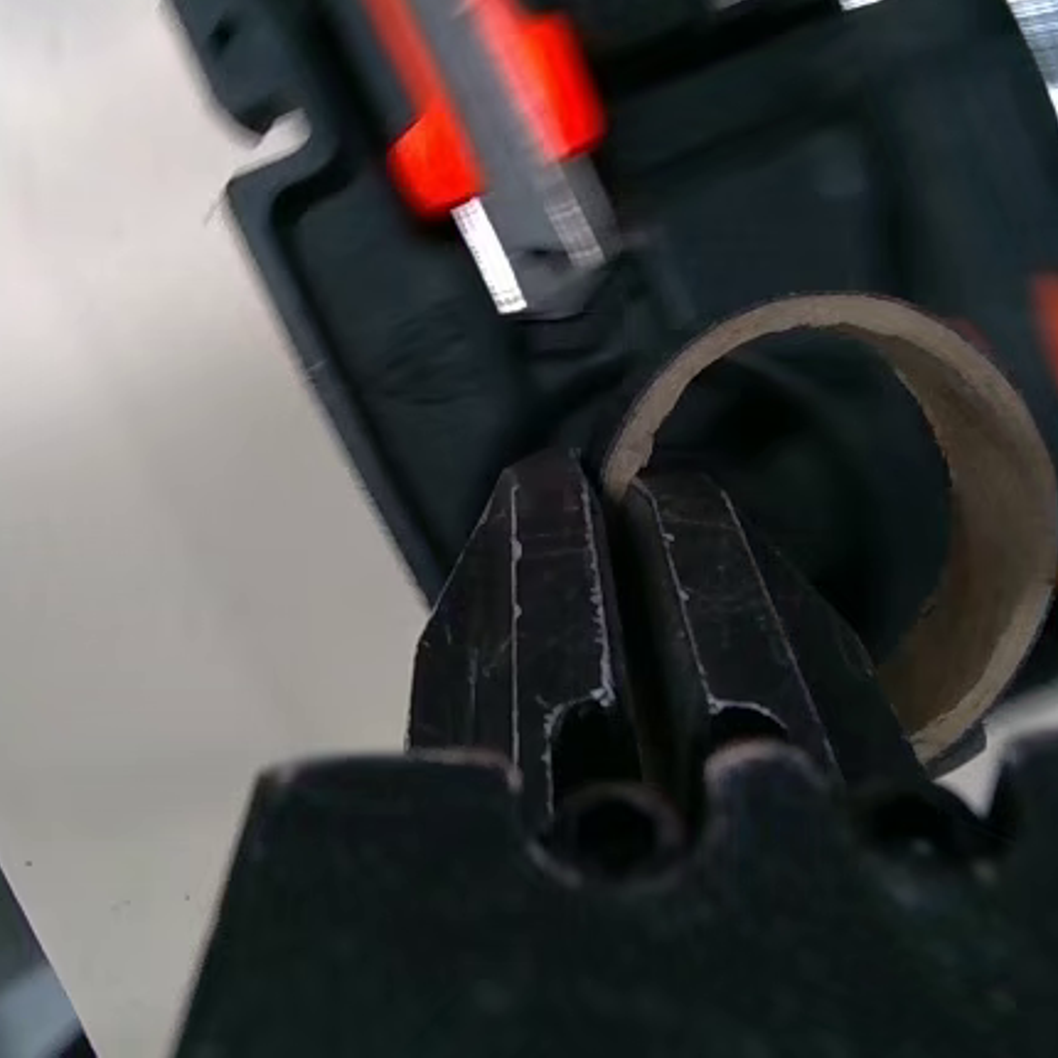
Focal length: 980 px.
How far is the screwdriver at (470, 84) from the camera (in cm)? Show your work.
True size ≈ 3.0 cm
Edges: (381, 117), (577, 45)
Size in pixels = √((577 − 381)² + (117 − 45)²) = 209 px
Distance = focal length × true size ÷ size in pixels = 980 × 3.0 ÷ 209 = 14.1 cm
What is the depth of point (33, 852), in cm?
15.3
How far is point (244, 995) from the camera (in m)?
0.048
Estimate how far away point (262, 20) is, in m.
0.131
